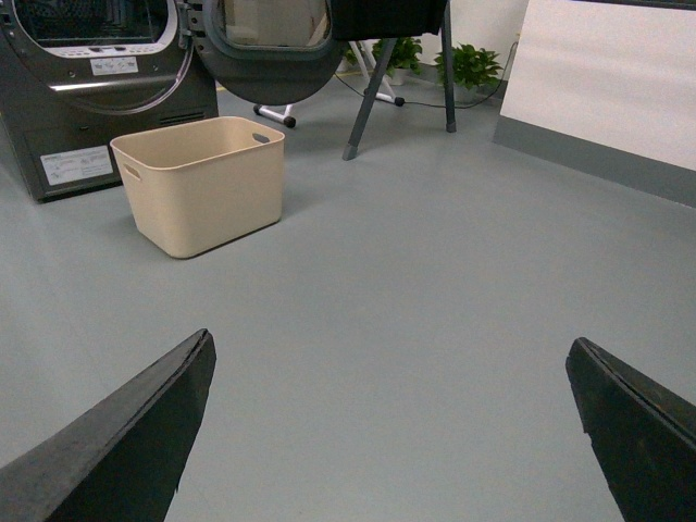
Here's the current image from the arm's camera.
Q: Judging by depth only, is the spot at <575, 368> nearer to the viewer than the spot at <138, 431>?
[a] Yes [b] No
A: [b] No
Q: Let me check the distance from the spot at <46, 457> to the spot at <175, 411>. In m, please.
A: 0.023 m.
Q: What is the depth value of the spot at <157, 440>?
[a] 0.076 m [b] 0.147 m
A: [a] 0.076 m
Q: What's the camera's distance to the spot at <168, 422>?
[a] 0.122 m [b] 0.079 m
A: [b] 0.079 m
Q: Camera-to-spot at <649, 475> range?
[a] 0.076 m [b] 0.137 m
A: [a] 0.076 m
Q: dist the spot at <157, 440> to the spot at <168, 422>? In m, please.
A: 0.004 m.
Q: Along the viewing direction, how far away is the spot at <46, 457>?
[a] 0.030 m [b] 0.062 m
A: [b] 0.062 m
